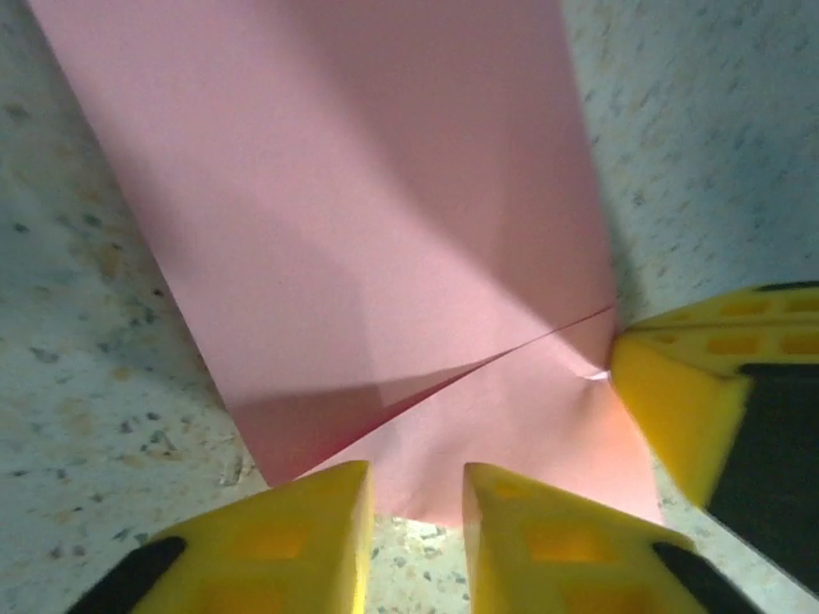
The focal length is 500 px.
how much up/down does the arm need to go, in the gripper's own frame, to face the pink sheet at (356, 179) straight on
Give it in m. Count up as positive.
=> 0.05
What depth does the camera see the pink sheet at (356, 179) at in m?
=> 0.10
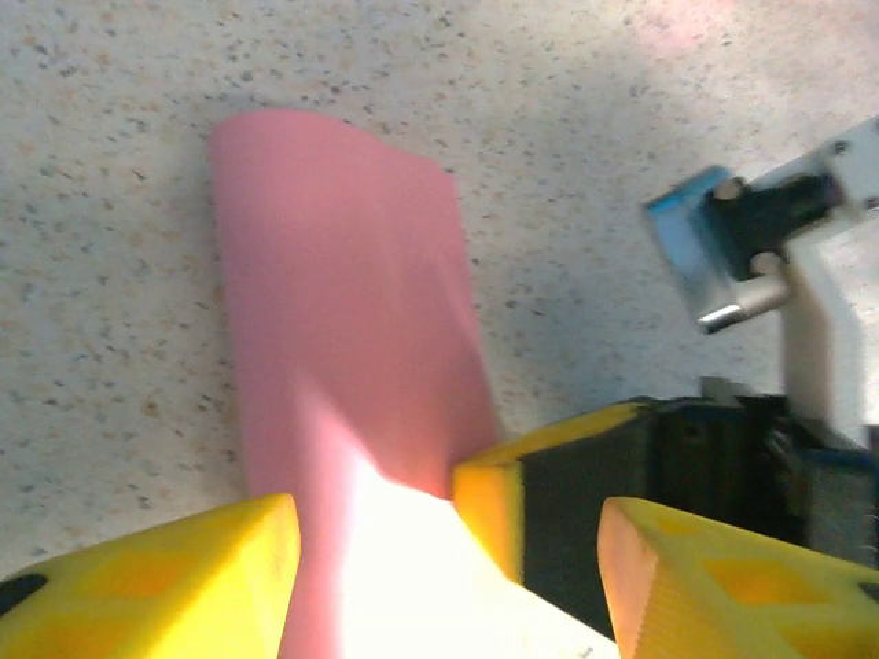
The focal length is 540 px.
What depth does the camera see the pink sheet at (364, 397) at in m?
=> 0.17
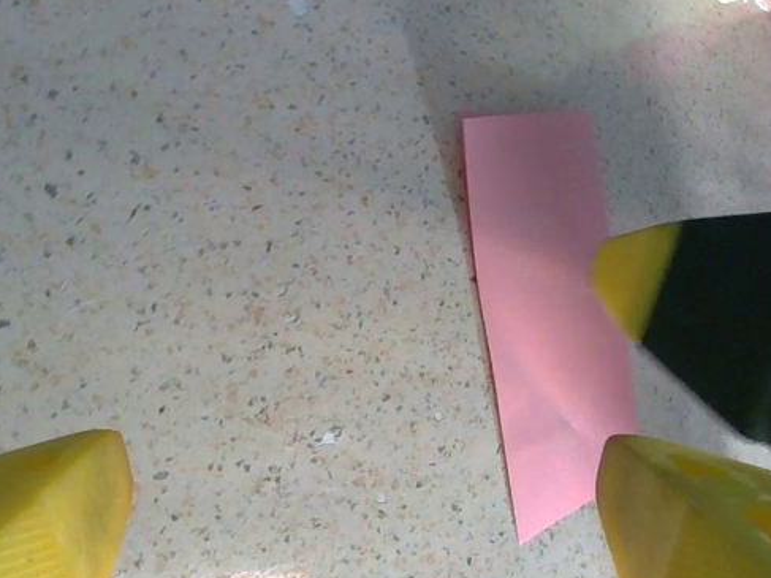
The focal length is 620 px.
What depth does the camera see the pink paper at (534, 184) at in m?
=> 0.31
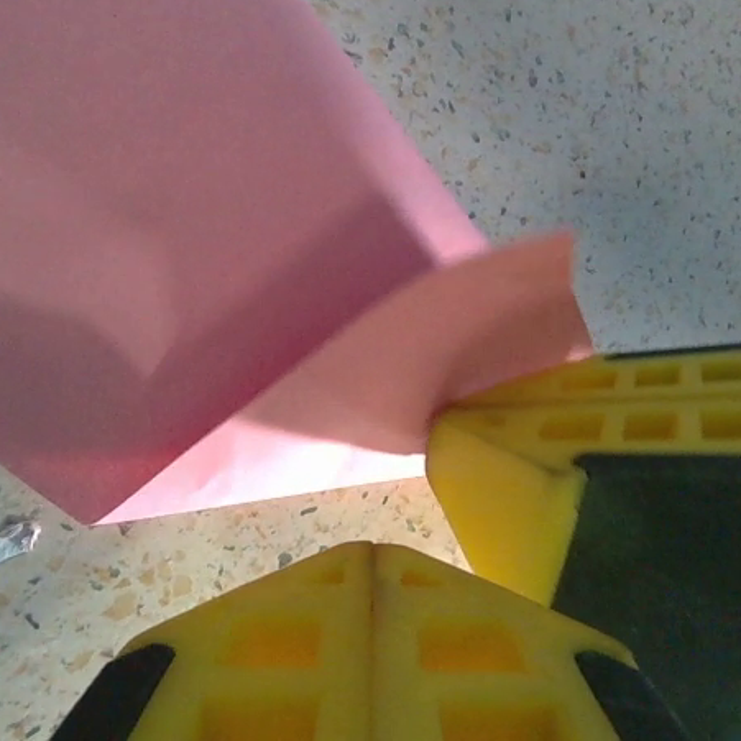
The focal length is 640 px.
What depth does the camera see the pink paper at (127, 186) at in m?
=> 0.11
